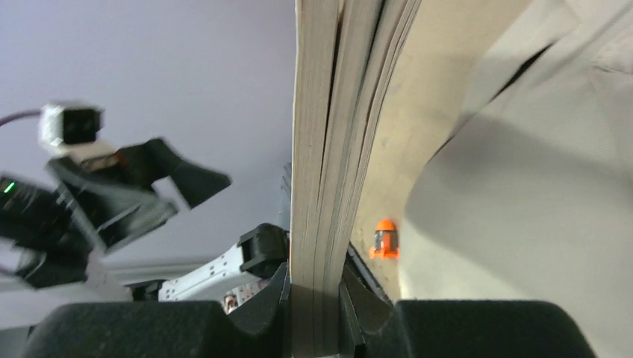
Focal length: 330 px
In this picture, how far from the camera is the surface at (482, 169)? Tell me briefly. That's 23.3 cm.
dist the surface at (164, 174) to the surface at (129, 114)? Tell me briefly. The distance is about 35.8 cm.
Say the depth of the surface at (135, 227). Tell me briefly. That's 30.1 cm.
How far away from the viewer does the surface at (164, 174) sit? Tell me briefly. 39.8 cm, roughly.
